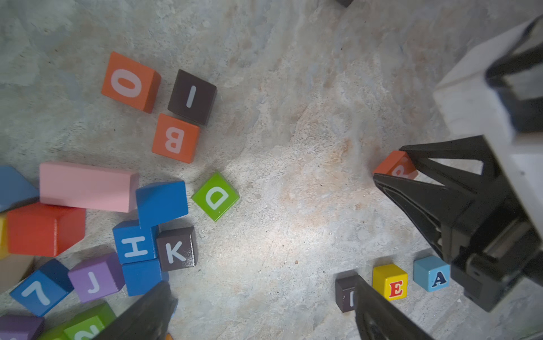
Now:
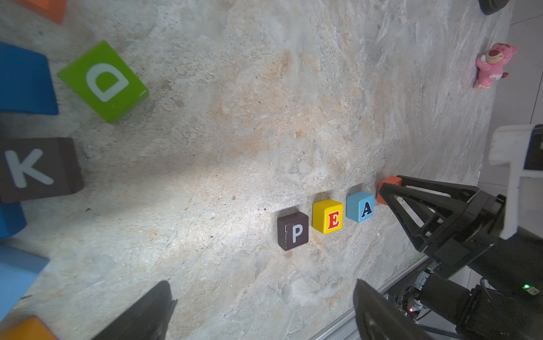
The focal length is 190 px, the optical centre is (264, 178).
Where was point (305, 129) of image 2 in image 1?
[365, 201]
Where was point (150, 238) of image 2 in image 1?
[234, 291]
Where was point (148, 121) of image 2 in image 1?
[237, 211]
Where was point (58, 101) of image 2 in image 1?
[188, 205]
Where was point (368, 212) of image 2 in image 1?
[442, 281]
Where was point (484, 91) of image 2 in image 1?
out of view
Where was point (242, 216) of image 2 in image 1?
[303, 277]
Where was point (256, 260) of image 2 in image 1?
[315, 314]
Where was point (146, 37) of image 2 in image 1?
[238, 156]
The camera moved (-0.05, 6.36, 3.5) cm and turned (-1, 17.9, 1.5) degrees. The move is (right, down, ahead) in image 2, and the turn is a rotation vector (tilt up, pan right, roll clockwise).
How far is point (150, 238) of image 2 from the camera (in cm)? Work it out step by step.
Match in image 1: (234, 291)
Lens distortion: small, but non-square pixels can throw off triangulation
Estimated depth ≈ 14.2 cm
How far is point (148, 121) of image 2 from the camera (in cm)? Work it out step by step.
Match in image 1: (237, 211)
Lens distortion: small
Without the rotation = (237, 211) rotated by (1, -17.9, -1.5) degrees = (173, 212)
Disparity in y = 212 - 121 = 91 px
Pixels from centre = 212 - 178 = 34 px
Depth = (focal length * move down - pixels from centre * move ahead) / disparity = (190 * 6.36 - 34 * 3.5) / 91 = (1208.4 - 119) / 91 = 1089.4 / 91 = 12.0 cm
